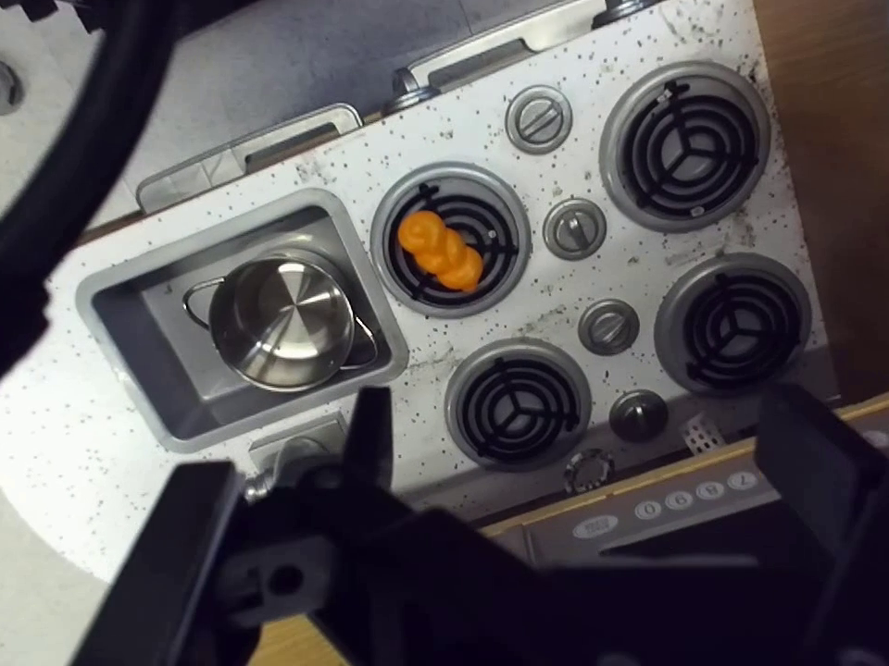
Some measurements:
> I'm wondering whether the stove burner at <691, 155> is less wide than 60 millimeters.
no
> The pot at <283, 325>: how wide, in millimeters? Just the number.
128
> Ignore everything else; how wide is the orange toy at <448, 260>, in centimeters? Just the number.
3.8
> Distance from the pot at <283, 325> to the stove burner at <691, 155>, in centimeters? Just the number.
37.8
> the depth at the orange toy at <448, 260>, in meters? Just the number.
0.532
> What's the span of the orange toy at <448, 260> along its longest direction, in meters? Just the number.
0.077
